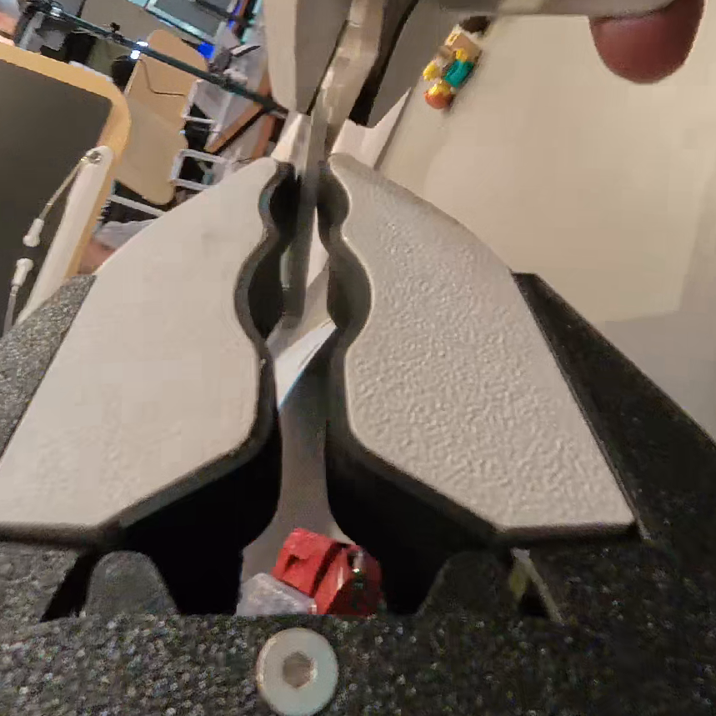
Q: distance between the spot at (252, 225) and the spot at (420, 523) in m?
Answer:
About 0.052 meters
In this photo, does the spot at (252, 225) lie less than 0.04 meters from the point the shot was taken from? True or false?
Answer:
False
What's the depth to the spot at (128, 124) in m?
Answer:
About 0.554 meters
Check which of the spot at (385, 291) and the spot at (630, 154) is farther from the camera.
Answer:
The spot at (630, 154)
